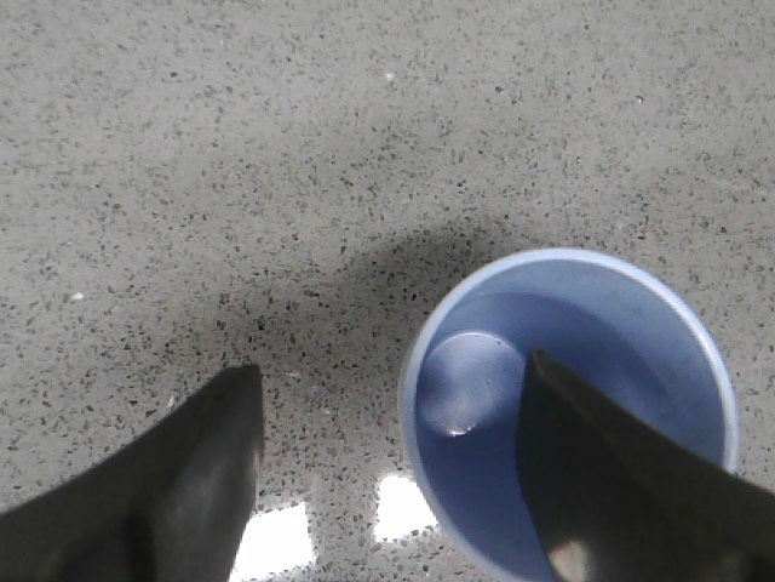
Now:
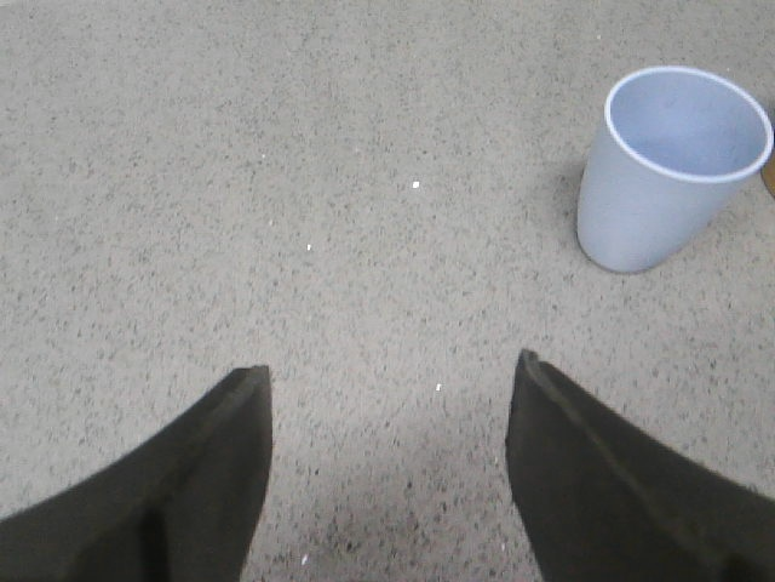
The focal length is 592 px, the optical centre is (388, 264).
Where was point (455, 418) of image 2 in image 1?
hidden
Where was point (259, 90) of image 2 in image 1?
out of view
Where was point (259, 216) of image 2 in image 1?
[232, 198]
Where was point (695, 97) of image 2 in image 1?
out of view
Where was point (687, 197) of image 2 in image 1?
out of view
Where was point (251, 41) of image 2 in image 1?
out of view
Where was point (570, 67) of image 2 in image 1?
out of view
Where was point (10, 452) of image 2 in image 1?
out of view
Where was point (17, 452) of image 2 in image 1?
out of view
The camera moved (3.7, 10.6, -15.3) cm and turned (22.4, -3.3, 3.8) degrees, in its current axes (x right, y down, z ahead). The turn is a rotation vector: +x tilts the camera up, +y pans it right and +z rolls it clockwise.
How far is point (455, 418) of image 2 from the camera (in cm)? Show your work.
Match in image 1: hidden, so can't triangulate
Estimated depth ≈ 32.0 cm
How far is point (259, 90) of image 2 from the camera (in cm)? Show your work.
Match in image 1: out of view, so can't triangulate
Estimated depth ≈ 46.0 cm
